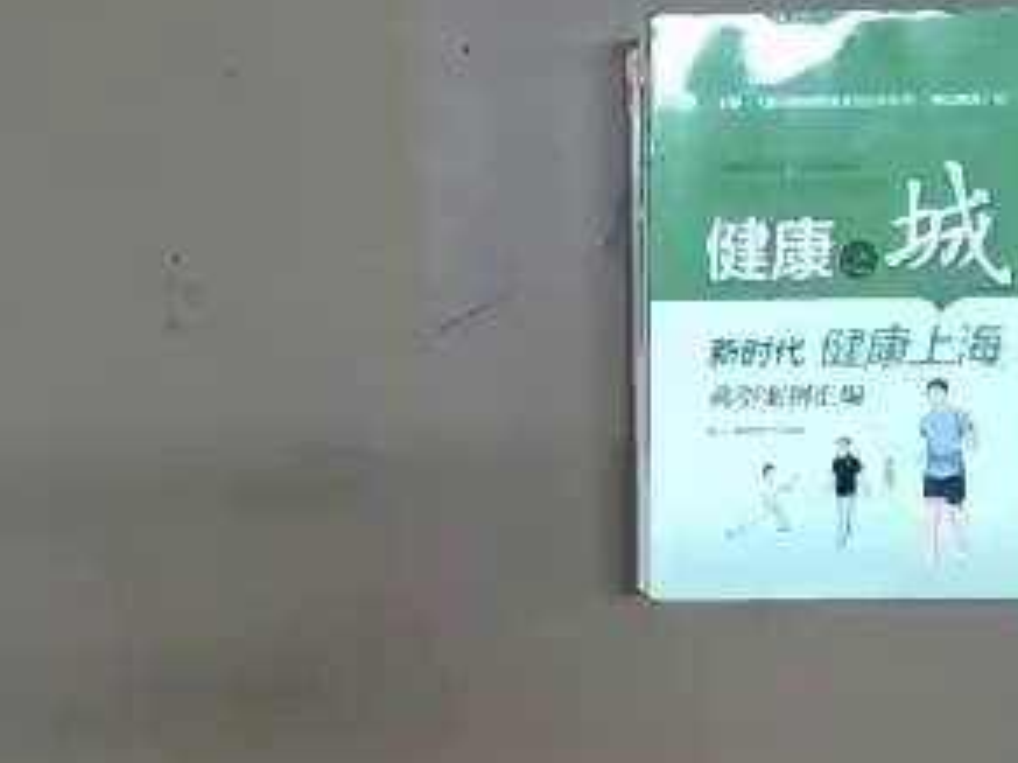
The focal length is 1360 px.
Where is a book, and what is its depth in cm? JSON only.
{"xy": [851, 208], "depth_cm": 55.1}
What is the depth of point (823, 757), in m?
0.642
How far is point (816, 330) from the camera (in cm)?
56.2
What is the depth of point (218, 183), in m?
0.595
